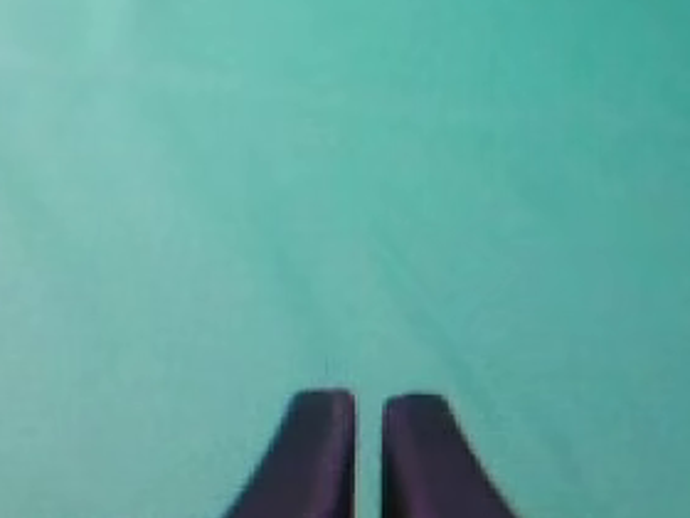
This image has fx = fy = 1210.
<question>What's the distance to point (380, 395) from the camera position (cm)? No need to be exact. Return JSON.</question>
<answer>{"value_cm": 30}</answer>
<question>Determine whether point (595, 94) is located at a distance greater than 30 centimetres from the camera. Return JSON.</question>
<answer>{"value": true}</answer>
<question>Point (361, 255) is how far from point (595, 94) (cm)? No need to be exact. Return JSON.</question>
<answer>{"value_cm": 11}</answer>
